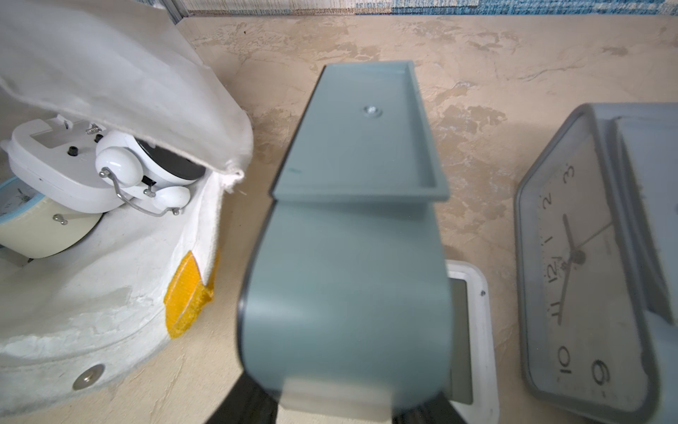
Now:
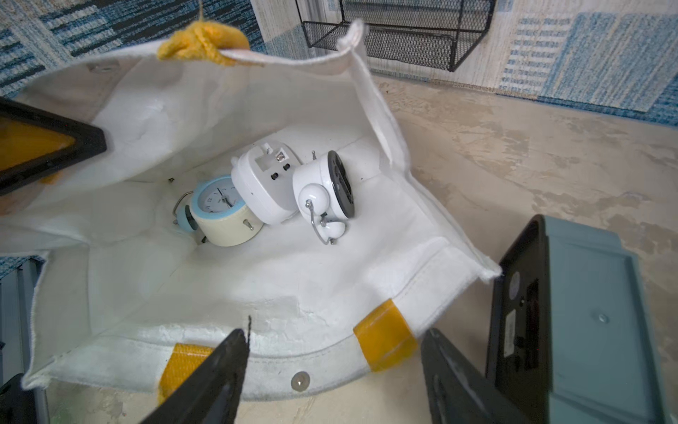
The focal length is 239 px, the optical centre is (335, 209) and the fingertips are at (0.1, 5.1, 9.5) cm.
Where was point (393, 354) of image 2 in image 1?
[187, 310]
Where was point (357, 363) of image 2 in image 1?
[161, 334]
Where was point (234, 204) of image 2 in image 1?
[31, 199]
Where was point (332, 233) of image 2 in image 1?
[168, 201]
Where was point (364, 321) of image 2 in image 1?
[170, 286]
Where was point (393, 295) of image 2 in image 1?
[193, 245]
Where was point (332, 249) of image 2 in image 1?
[178, 220]
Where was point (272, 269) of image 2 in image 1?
[110, 264]
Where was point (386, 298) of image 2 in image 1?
[188, 251]
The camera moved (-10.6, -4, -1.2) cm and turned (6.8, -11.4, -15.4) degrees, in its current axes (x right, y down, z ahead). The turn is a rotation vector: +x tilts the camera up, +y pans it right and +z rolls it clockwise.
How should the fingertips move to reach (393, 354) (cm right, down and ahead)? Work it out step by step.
In image 1: (187, 310)
Lens distortion: small
With the camera's turn undone = (187, 310) rotated by (-6.8, 11.4, 15.4) degrees = (218, 297)
Shift in x = 218 - 393 = -175 px
Pixels from centre = 218 - 335 = -117 px
Depth = (focal length * move right - pixels from centre * move ahead) / shift = (239 * (-10.6) - (-117) * (-1.2)) / (-175) = (-2533.4 - 140.4) / (-175) = -2673.8 / (-175) = 15.3 cm
Right of the camera ≈ 3.7 cm
Down from the camera ≈ 8.6 cm
From the fingertips = (right, down, depth) - fingertips = (3.7, 8.6, 15.3) - (0.1, 5.1, 9.5) = (3.6, 3.5, 5.8) cm
Would the fingertips close on that exact spot? no
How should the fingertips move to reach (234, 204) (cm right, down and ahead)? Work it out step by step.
In image 1: (31, 199)
Lens distortion: small
With the camera's turn undone = (31, 199) rotated by (-6.8, 11.4, 15.4) degrees = (141, 167)
Shift in x = 141 - 234 = -93 px
Pixels from centre = 141 - 335 = -194 px
Depth = (focal length * move right - pixels from centre * move ahead) / shift = (239 * (-10.6) - (-194) * (-1.2)) / (-93) = (-2533.4 - 232.8) / (-93) = -2766.2 / (-93) = 29.7 cm
Right of the camera = (x - centre x) * depth / focal length = (234 - 335) * 29.7 / 239 = -12.6 cm
Down from the camera = (y - centre y) * depth / focal length = (204 - 209) * 29.7 / 239 = -0.6 cm
From the fingertips = (right, down, depth) - fingertips = (-12.6, -0.6, 29.7) - (0.1, 5.1, 9.5) = (-12.7, -5.7, 20.2) cm
Would the fingertips close on that exact spot? no
